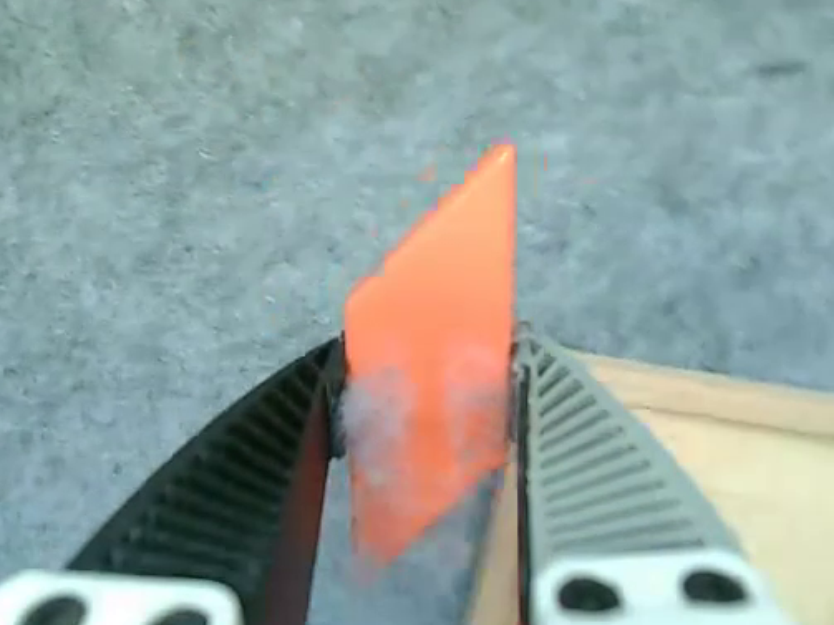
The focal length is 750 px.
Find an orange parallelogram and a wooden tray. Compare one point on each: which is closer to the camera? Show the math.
Orange parallelogram: at (431, 320), depth ≈ 12.4 cm
Wooden tray: at (826, 481), depth ≈ 20.9 cm
Depths: 12.4 < 20.9
Answer: orange parallelogram
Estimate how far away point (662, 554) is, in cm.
8.1
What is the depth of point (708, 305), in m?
0.199
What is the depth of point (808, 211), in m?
0.191
